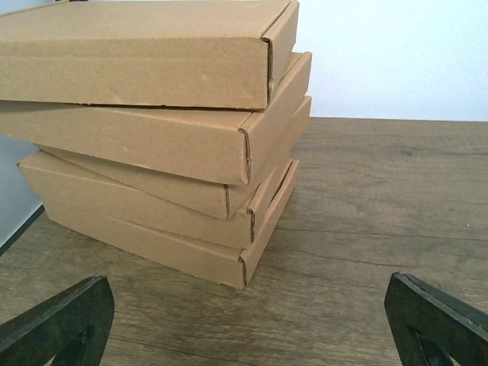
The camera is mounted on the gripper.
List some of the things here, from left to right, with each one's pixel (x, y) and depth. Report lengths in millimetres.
1. brown cardboard box: [52, 178]; 232 mm
2. brown cardboard box: [221, 201]; 170 mm
3. brown cardboard box: [227, 54]; 130 mm
4. brown cardboard box: [229, 147]; 140 mm
5. brown cardboard box: [235, 268]; 204 mm

